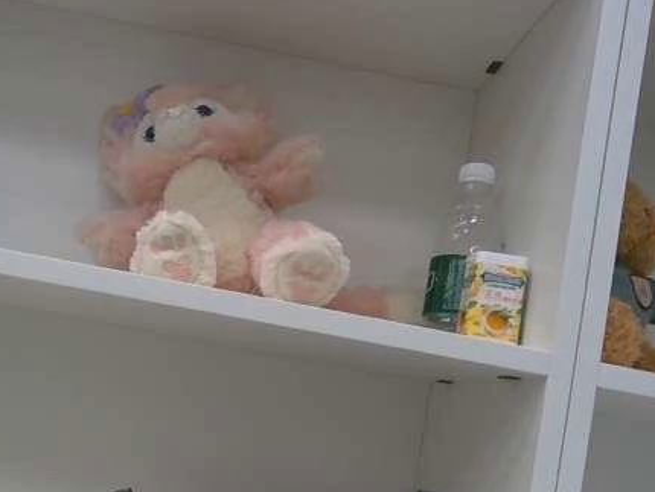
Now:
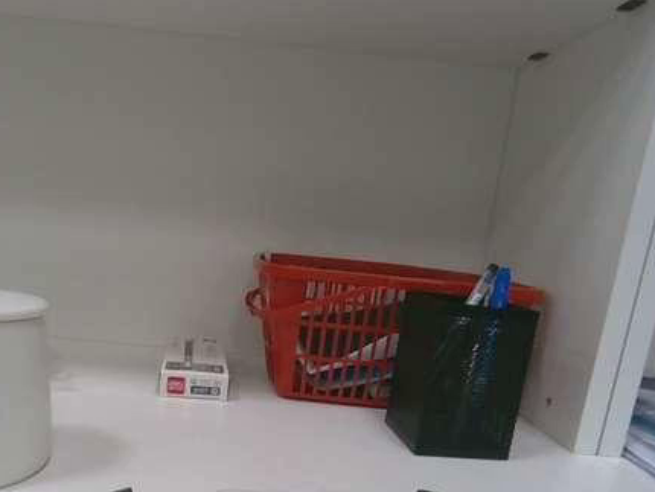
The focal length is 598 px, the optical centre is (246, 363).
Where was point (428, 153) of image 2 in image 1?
[348, 452]
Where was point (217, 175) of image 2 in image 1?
[142, 457]
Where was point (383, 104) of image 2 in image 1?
[305, 405]
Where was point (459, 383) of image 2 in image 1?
out of view
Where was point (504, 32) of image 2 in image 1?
[408, 370]
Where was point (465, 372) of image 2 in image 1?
out of view
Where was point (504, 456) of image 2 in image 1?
out of view
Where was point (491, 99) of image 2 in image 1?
[406, 408]
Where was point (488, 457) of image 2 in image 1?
out of view
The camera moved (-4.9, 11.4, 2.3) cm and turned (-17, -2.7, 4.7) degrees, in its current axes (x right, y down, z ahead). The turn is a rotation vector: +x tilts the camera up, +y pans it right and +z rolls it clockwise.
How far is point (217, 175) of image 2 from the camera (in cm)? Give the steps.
In image 1: (142, 457)
Lens distortion: small
Without the rotation = (142, 457) rotated by (17, 2.7, -4.7) degrees = (172, 285)
Shift in y = 285 - 175 = 110 px
Pixels from centre = 285 - 363 = -78 px
Depth = (focal length * move down - pixels from centre * move ahead) / shift = (598 * 11.4 - (-78) * 2.3) / 110 = (6817.2 - (-179.4)) / 110 = 6996.6 / 110 = 63.6 cm
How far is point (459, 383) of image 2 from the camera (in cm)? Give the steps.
In image 1: out of view, so can't triangulate
Estimated depth ≈ 40.8 cm
